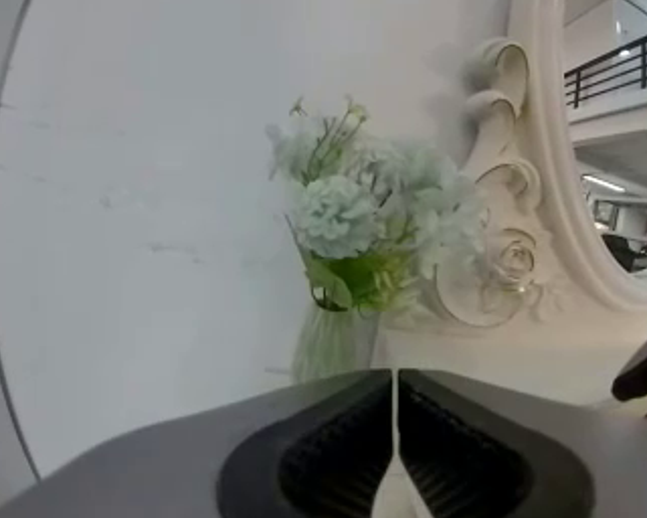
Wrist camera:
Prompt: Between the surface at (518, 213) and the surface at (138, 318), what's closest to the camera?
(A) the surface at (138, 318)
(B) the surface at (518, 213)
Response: (B) the surface at (518, 213)

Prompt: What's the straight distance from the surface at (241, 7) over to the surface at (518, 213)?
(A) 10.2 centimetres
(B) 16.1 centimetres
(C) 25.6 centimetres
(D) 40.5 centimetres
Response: (D) 40.5 centimetres

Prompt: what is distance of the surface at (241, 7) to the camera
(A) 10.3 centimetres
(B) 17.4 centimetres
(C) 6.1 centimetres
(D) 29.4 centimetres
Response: (D) 29.4 centimetres

